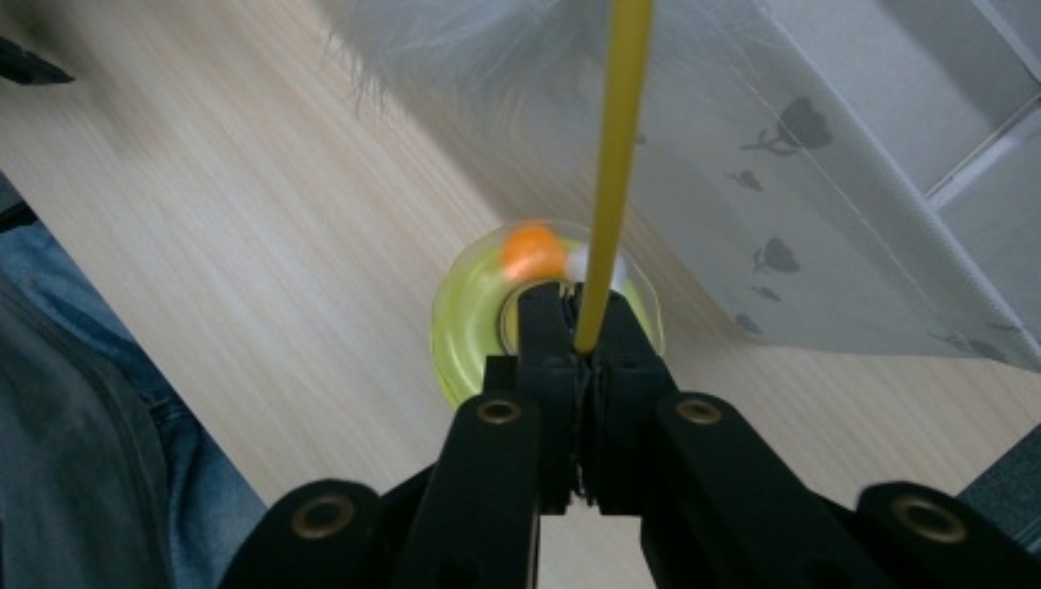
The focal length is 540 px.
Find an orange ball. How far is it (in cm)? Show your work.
Position in the image: (534, 256)
Edge pixels: (502, 252), (565, 252)
Span in the image = 565 - 502 = 63 px
Actual span ~ 2.0 cm
Depth = focal length * actual span / span in the image = 540 * 2.0 / 63 = 17.1 cm
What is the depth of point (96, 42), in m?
0.367
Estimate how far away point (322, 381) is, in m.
0.353
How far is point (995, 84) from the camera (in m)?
0.361
